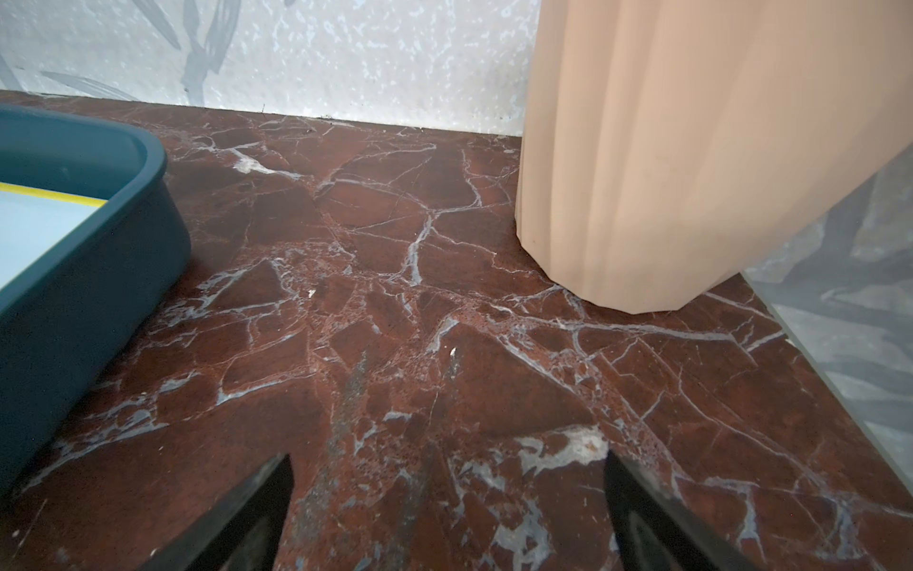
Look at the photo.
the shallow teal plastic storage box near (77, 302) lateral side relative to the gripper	left
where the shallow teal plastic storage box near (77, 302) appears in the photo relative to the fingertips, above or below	above
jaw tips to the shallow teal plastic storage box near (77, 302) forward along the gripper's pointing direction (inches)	2.3
